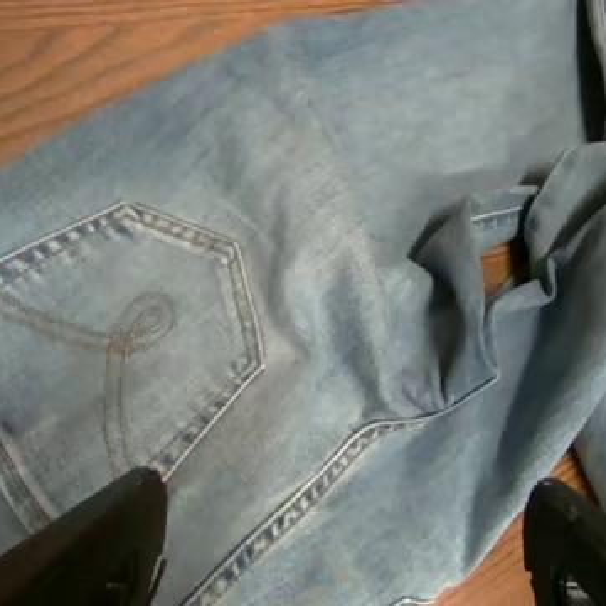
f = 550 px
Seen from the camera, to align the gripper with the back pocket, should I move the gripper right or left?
Left.
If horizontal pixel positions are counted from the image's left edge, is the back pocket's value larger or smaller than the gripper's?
Smaller.
